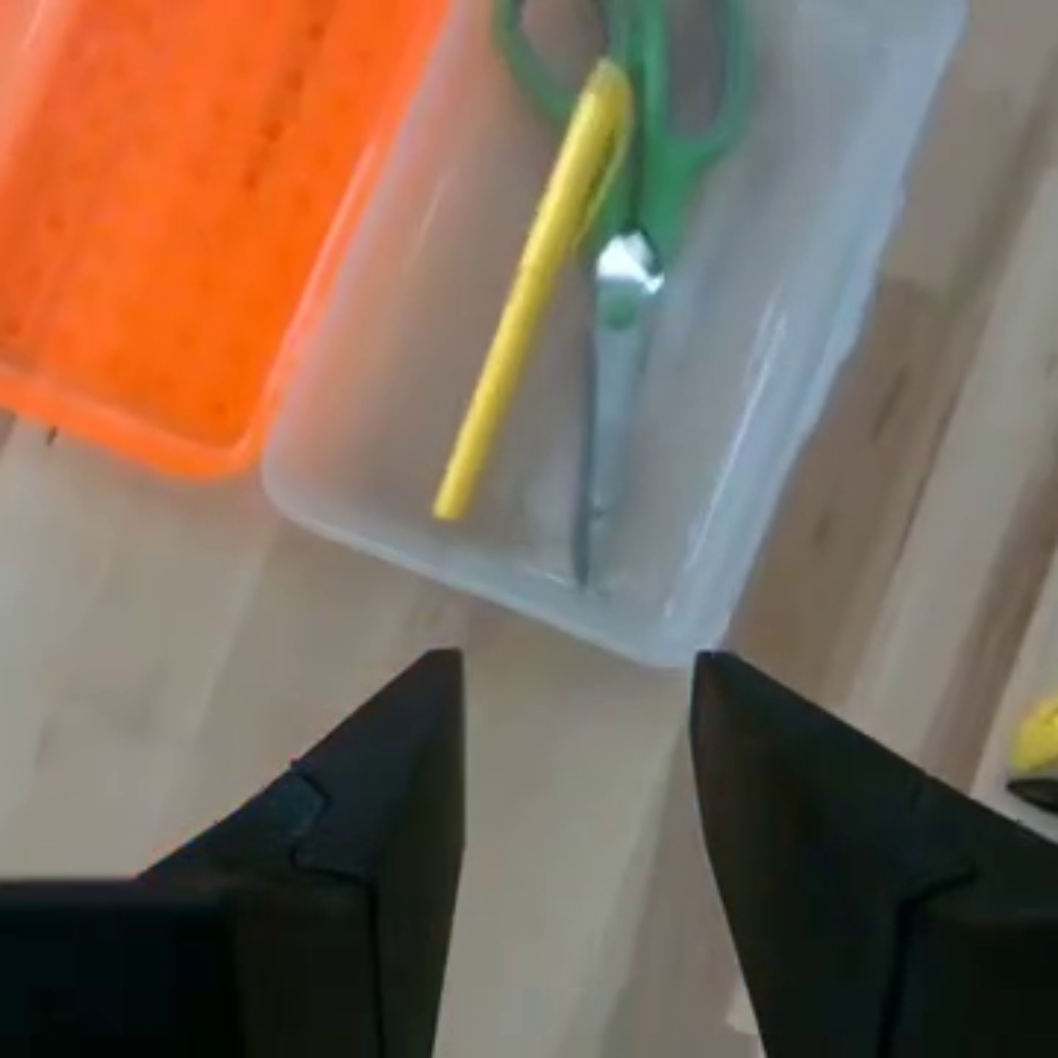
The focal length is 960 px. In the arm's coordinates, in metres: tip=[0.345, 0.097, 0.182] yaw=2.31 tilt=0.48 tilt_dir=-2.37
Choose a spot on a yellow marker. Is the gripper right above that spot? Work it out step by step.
Yellow marker: at (595, 148)
Going straight down, the gripper lands at: (554, 681)
Gap right in the picture ≈ 0.012 m
Gap up in the picture ≈ 0.150 m
Picture right, in the arm's axes = (cos(yaw), sin(yaw)) = (cos(2.31), sin(2.31)) = (-0.674, 0.739)
Picture up, in the arm's axes = (-sin(yaw), cos(yaw)) = (-0.739, -0.674)
Move = gap right × picture right + gap up × picture up = 0.012 × (-0.674, 0.739) + 0.150 × (-0.739, -0.674) = (-0.119, -0.092) m
Goal = tip + move = (0.345, 0.097) + (-0.119, -0.092) = (0.226, 0.005) m
Length of the move = √((-0.119)² + (-0.092)²) = 0.150 m
Lined up (within 0.02 m)? 0.150 ≥ 0.02, so no
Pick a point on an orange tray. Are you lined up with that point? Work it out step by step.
Orange tray: at (119, 171)
Going straight down, the gripper lands at: (554, 681)
Gap right in the picture ≈ -0.133 m
Gap up in the picture ≈ 0.157 m
Picture right, in the arm's axes = (cos(yaw), sin(yaw)) = (cos(2.31), sin(2.31)) = (-0.674, 0.739)
Picture up, in the arm's axes = (-sin(yaw), cos(yaw)) = (-0.739, -0.674)
Move = gap right × picture right + gap up × picture up = -0.133 × (-0.674, 0.739) + 0.157 × (-0.739, -0.674) = (-0.026, -0.204) m
Goal = tip + move = (0.345, 0.097) + (-0.026, -0.204) = (0.319, -0.107) m
Length of the move = √((-0.026)² + (-0.204)²) = 0.206 m
Lined up (within 0.02 m)? 0.206 ≥ 0.02, so no
